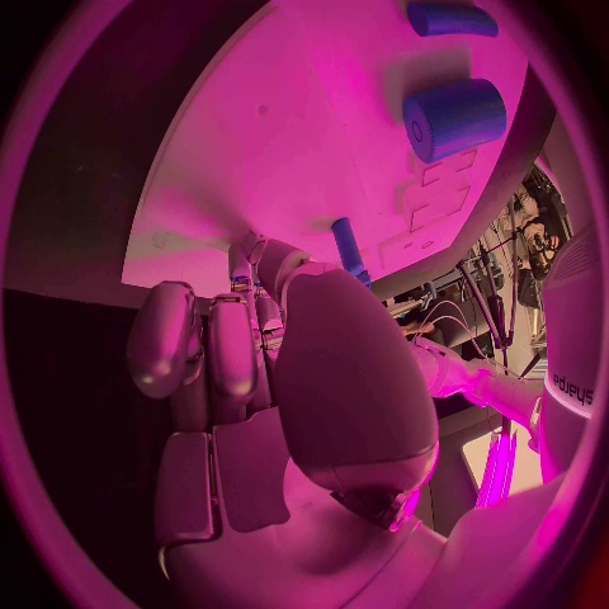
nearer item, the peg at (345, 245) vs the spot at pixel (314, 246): the peg at (345, 245)
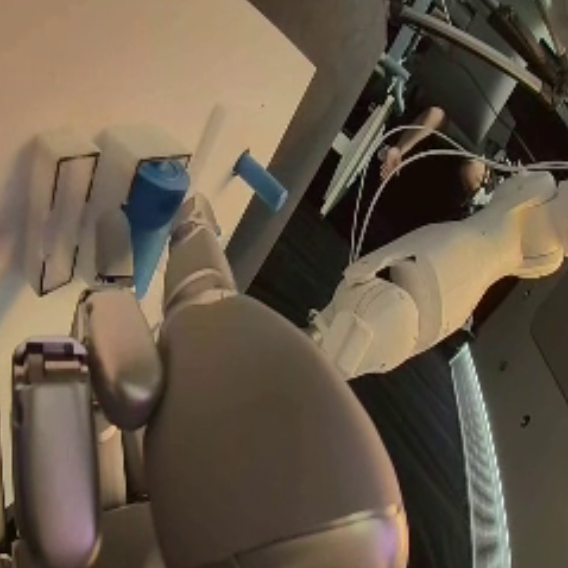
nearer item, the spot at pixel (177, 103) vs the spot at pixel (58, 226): the spot at pixel (58, 226)
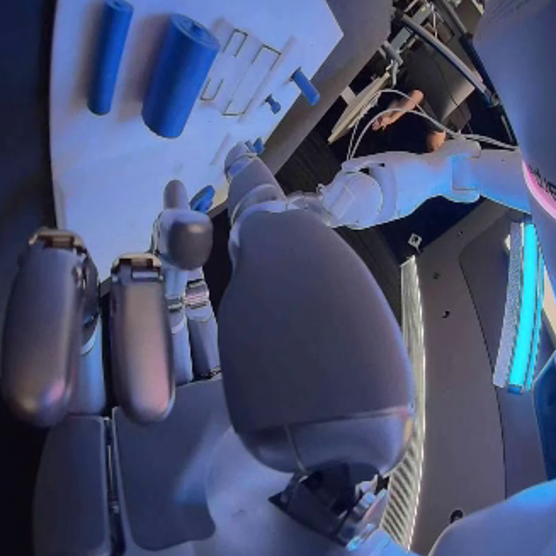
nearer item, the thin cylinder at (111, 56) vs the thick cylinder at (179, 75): the thin cylinder
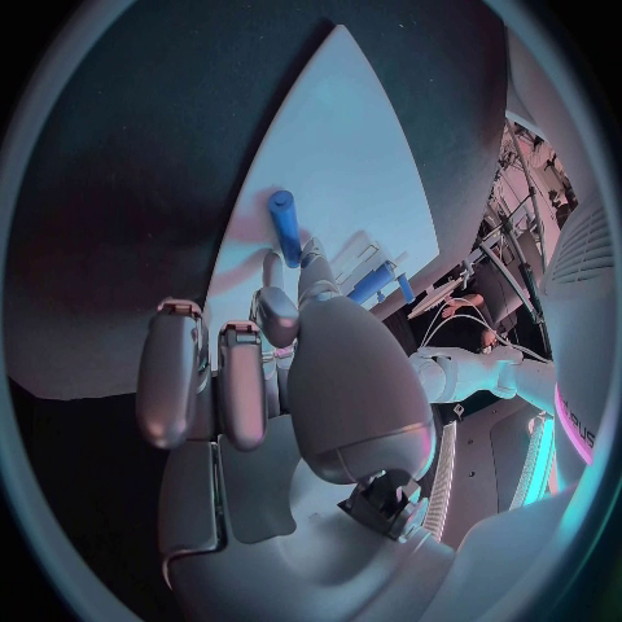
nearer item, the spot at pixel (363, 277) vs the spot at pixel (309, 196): the spot at pixel (309, 196)
